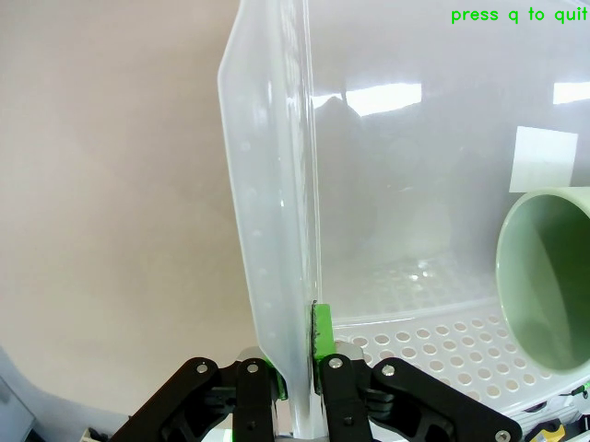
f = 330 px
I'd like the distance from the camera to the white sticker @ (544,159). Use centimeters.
Around 16.1 cm.

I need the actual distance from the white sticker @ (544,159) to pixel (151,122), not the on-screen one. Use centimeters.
That's roughly 23.0 cm.

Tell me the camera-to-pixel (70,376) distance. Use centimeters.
Estimated at 29.2 cm.

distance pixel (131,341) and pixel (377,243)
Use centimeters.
It's about 21.0 cm.

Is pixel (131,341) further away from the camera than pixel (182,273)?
Yes.

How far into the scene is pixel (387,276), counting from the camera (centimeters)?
Roughly 20.2 cm.

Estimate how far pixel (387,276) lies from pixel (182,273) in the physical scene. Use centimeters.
13.1 cm or so.

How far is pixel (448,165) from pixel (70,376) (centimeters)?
About 41.5 cm.

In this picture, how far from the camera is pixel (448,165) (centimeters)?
Its depth is about 16.7 cm.

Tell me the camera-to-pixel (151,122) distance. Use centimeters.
Pixel (151,122) sits about 16.2 cm away.

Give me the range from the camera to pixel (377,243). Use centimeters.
Roughly 19.0 cm from the viewpoint.

